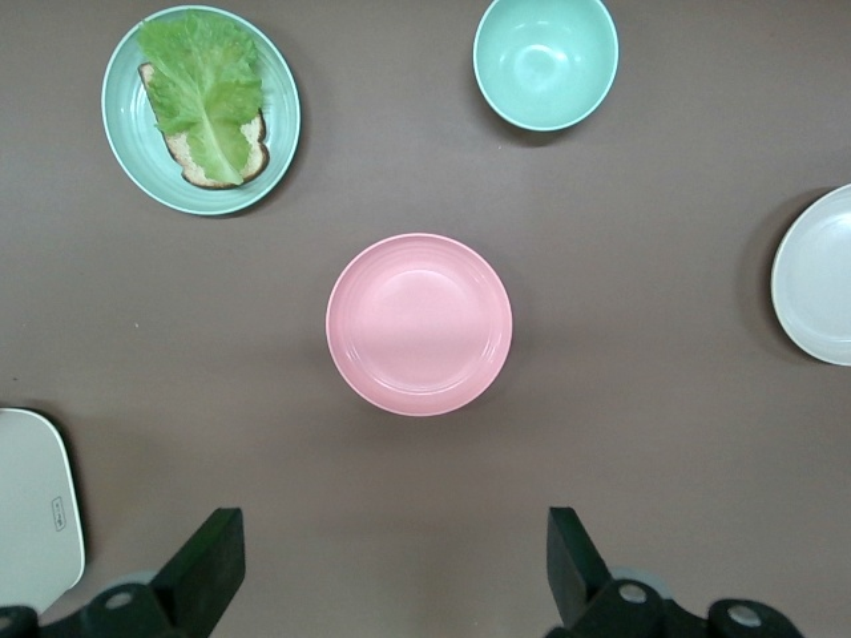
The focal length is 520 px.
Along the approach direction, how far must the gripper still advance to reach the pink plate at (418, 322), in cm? 41 centimetres
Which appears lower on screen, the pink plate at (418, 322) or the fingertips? the fingertips
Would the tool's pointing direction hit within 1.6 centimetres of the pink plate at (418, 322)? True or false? false
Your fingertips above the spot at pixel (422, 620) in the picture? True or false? true
